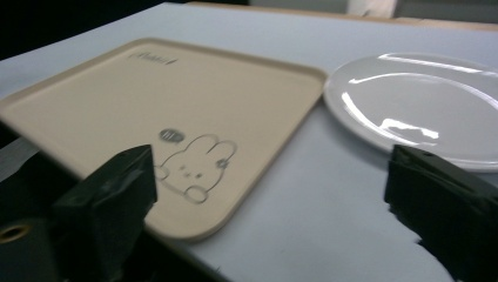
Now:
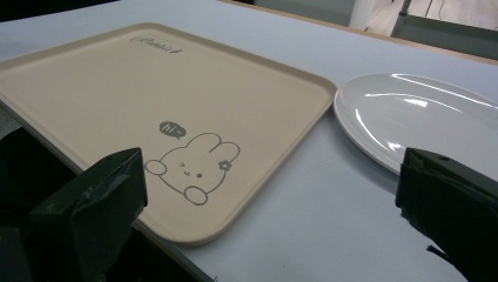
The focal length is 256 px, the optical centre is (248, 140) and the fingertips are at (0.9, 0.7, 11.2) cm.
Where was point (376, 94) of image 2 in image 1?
[368, 77]
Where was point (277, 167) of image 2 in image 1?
[272, 159]
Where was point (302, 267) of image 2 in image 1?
[299, 251]
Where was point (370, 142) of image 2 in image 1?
[362, 127]
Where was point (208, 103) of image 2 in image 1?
[204, 107]
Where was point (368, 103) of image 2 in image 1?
[359, 87]
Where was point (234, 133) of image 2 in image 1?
[230, 132]
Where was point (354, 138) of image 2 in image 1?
[346, 124]
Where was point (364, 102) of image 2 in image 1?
[356, 87]
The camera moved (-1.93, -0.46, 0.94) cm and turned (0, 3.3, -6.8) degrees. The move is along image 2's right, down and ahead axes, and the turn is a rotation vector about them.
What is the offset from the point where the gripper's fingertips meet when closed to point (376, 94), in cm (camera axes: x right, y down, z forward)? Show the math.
In image 1: (368, 77)
Lens distortion: small
With the camera's turn undone = (368, 77) rotated by (0, -3.3, 6.8) degrees = (357, 92)
Disparity in x = 357 - 376 = -19 px
Pixels from centre = 357 - 248 = 109 px
Depth = (focal length * move right - pixels from centre * move ahead) / disparity = (256 * (-1.93) - 109 * 0.94) / (-19) = (-494.08 - 102.46) / (-19) = -596.54 / (-19) = 31.4 cm
Right of the camera = (x - centre x) * depth / focal length = (376 - 248) * 31.4 / 256 = 15.7 cm
Down from the camera = (y - centre y) * depth / focal length = (94 - 140) * 31.4 / 256 = -5.6 cm
Offset = (right, down, depth) - fingertips = (15.7, -5.6, 31.4) - (0.9, 0.7, 11.2) = (14.8, -6.3, 20.2) cm
Between the fingers? no
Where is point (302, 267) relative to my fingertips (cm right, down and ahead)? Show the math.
In image 1: (299, 251)
Lens distortion: small
With the camera's turn undone = (299, 251) rotated by (0, -3.3, 6.8) degrees = (271, 254)
Disparity in x = 271 - 302 = -31 px
Pixels from centre = 271 - 248 = 23 px
Depth = (focal length * move right - pixels from centre * move ahead) / disparity = (256 * (-1.93) - 23 * 0.94) / (-31) = (-494.08 - 21.62) / (-31) = -515.7 / (-31) = 16.6 cm
Right of the camera = (x - centre x) * depth / focal length = (302 - 248) * 16.6 / 256 = 3.5 cm
Down from the camera = (y - centre y) * depth / focal length = (267 - 140) * 16.6 / 256 = 8.2 cm
Offset = (right, down, depth) - fingertips = (3.5, 8.2, 16.6) - (0.9, 0.7, 11.2) = (2.6, 7.5, 5.4) cm
Between the fingers? no
